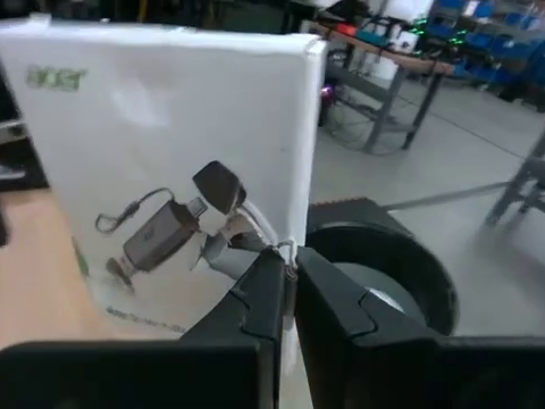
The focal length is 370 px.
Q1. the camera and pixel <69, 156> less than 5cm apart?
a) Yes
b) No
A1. b

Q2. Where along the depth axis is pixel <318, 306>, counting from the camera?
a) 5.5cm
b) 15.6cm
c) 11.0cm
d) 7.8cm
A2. d

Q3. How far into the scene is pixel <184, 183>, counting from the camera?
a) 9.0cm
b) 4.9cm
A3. a

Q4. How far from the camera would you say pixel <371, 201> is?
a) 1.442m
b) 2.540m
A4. b

